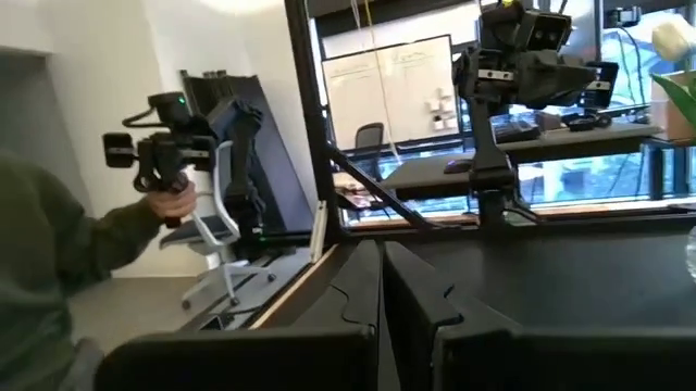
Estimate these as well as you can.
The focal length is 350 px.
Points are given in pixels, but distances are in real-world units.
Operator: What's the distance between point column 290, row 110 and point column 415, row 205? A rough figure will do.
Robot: It's about 2602 millimetres.
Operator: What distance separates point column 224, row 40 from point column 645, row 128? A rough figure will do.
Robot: About 3293 millimetres, straight-line.
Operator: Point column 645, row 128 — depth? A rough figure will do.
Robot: It's roughly 920 millimetres from the lens.
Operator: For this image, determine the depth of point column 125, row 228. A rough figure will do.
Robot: Depth: 563 millimetres.
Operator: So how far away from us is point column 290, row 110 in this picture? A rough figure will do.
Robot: Point column 290, row 110 sits about 3421 millimetres away.
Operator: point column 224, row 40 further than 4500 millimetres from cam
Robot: no
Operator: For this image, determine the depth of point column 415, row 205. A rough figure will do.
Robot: About 1105 millimetres from the camera.
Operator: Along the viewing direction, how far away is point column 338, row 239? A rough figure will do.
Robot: Roughly 832 millimetres from the viewpoint.
